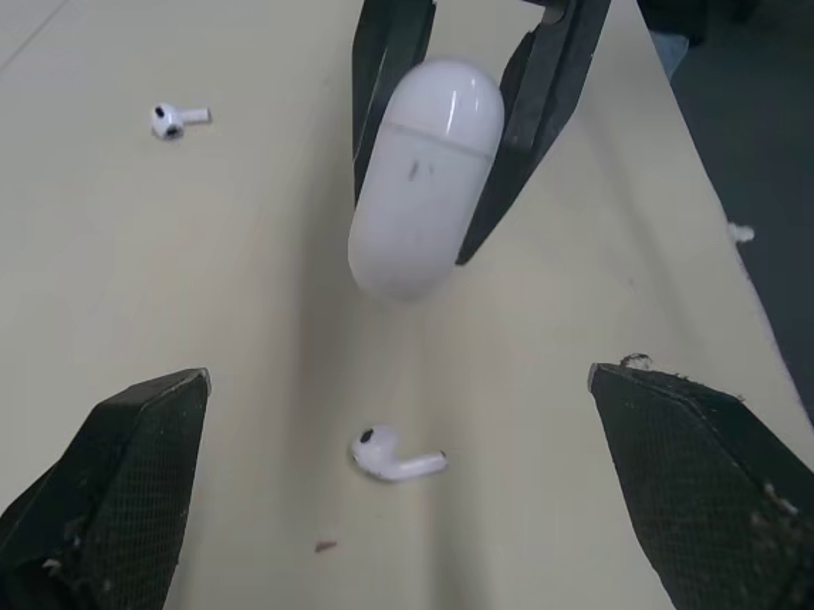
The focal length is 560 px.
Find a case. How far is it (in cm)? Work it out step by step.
Pixel: (425, 169)
Endpoints: (381, 296), (466, 64)
Size in pixels = √((466 − 381)² + (296 − 64)²) = 247 px
True size ≈ 4.0 cm
Depth = focal length × true size / size in pixels = 560 × 4.0 / 247 = 9.1 cm
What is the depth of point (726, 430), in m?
0.069
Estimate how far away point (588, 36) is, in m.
0.107
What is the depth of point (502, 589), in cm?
15.9
